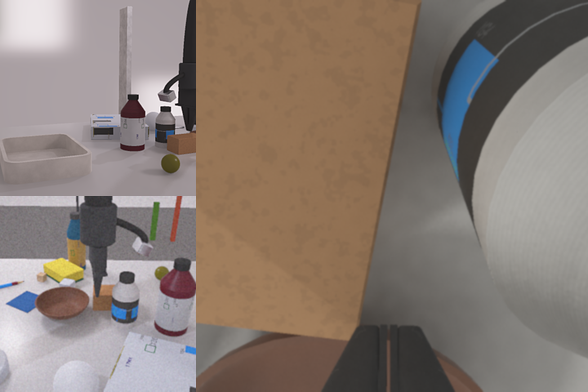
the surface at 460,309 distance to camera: 17.6 centimetres.
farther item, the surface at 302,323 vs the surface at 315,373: The surface at 315,373.
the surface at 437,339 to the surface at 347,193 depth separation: 7.6 centimetres.
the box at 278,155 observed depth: 10.2 centimetres.
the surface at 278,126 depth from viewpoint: 9.9 centimetres.
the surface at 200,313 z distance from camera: 12.1 centimetres.
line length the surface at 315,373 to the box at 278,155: 11.4 centimetres.
